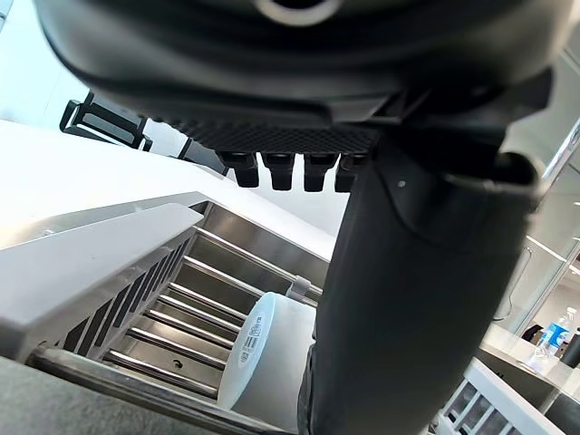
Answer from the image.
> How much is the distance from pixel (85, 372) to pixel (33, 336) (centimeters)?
1.7 cm.
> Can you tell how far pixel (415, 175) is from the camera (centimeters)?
4.6 cm.
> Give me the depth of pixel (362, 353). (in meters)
0.060 m.
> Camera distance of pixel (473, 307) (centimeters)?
5.0 cm.
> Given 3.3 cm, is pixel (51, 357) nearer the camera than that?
No.
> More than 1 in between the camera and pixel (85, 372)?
Yes.
